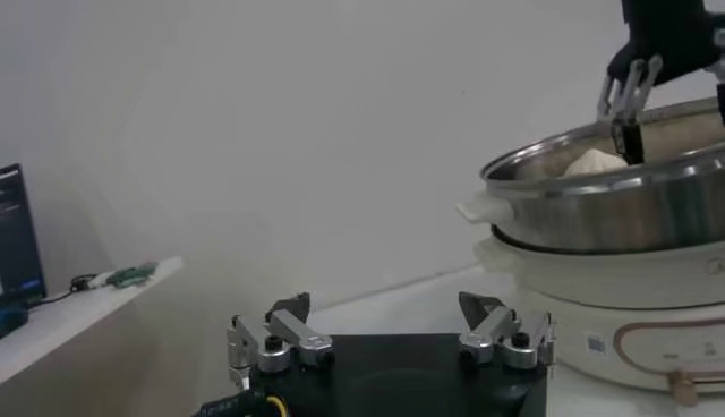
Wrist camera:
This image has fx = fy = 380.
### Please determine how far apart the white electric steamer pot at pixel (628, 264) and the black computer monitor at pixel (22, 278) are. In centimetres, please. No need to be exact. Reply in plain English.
In the real scene, the white electric steamer pot at pixel (628, 264) and the black computer monitor at pixel (22, 278) are separated by 92 centimeters, point to point.

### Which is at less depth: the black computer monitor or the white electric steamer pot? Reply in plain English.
Measured from the camera, the closer of the black computer monitor and the white electric steamer pot is the white electric steamer pot.

